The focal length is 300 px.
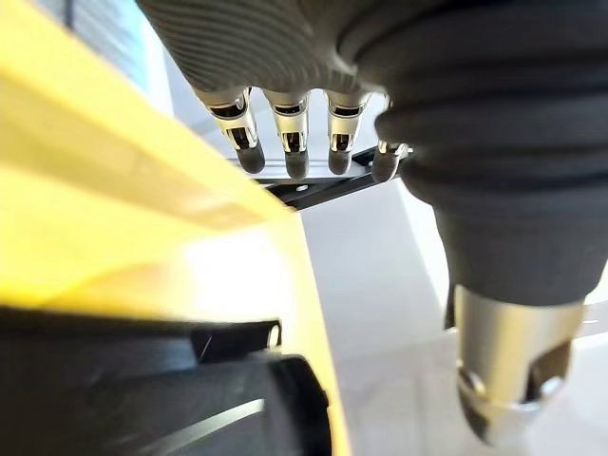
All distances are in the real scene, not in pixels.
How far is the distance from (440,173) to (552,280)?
0.037 metres

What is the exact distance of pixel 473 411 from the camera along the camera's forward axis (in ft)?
0.370

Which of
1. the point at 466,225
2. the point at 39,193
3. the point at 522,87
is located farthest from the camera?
the point at 39,193

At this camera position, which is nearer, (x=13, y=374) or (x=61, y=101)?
(x=13, y=374)

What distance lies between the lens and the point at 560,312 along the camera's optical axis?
0.074 metres

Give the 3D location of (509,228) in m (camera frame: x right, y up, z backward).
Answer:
(0.042, 0.004, -0.064)

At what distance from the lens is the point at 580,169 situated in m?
0.053

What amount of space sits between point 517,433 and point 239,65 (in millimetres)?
162

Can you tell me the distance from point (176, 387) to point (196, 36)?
151 mm

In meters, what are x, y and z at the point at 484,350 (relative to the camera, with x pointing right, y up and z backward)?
(0.056, -0.034, -0.097)

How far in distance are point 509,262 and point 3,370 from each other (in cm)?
16.8

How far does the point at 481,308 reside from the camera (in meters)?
0.088

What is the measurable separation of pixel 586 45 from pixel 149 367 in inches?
7.31

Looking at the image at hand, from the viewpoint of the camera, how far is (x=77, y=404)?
11.8cm

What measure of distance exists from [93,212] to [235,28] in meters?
0.141

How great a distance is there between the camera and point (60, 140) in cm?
15.2

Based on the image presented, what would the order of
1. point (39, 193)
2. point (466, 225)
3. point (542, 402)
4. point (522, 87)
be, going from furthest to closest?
1. point (39, 193)
2. point (542, 402)
3. point (466, 225)
4. point (522, 87)

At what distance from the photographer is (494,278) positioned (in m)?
0.076

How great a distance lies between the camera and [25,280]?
0.129 metres

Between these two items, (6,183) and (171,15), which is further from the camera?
(6,183)

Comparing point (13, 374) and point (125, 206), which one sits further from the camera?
point (125, 206)

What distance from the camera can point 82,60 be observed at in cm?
16.6

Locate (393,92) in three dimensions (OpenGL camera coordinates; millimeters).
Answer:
(18, 32, -63)
